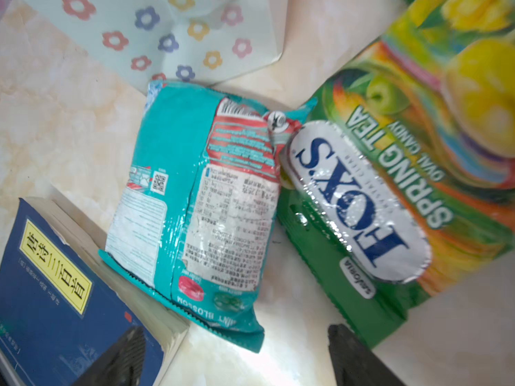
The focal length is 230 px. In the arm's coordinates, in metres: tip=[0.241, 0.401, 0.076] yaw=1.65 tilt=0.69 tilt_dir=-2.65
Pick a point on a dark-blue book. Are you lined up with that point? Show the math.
Dark-blue book: pixel (50, 285)
Going straight down, the gripper lands at: (253, 313)
Gap right in the picture ≈ -0.178 m
Gap up in the picture ≈ 0.005 m
Picture right, in the arm's axes = (cos(yaw), sin(yaw)) = (cos(1.65), sin(1.65)) = (-0.079, 0.997)
Picture up, in the arm's axes = (-sin(yaw), cos(yaw)) = (-0.997, -0.079)
Move = gap right · picture right + gap up · picture up = -0.178 · (-0.079, 0.997) + 0.005 · (-0.997, -0.079) = (0.009, -0.178) m
New position = tip + move = (0.241, 0.401) + (0.009, -0.178) = (0.250, 0.223) m
Length of the move = √(0.009² + (-0.178)²) = 0.178 m
Lined up (within 0.02 m)? 0.178 ≥ 0.02, so no
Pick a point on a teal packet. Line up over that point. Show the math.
Teal packet: pixel (199, 199)
Going straight down, the gripper lands at: (253, 313)
Gap right in the picture ≈ -0.025 m
Gap up in the picture ≈ 0.059 m
Picture right, in the arm's axes = (cos(yaw), sin(yaw)) = (cos(1.65), sin(1.65)) = (-0.079, 0.997)
Picture up, in the arm's axes = (-sin(yaw), cos(yaw)) = (-0.997, -0.079)
Move = gap right · picture right + gap up · picture up = -0.025 · (-0.079, 0.997) + 0.059 · (-0.997, -0.079) = (-0.057, -0.030) m
New position = tip + move = (0.241, 0.401) + (-0.057, -0.030) = (0.184, 0.371) m
Length of the move = √((-0.057)² + (-0.030)²) = 0.064 m
Lined up before the move (within 0.02 m)? 0.064 ≥ 0.02, so no
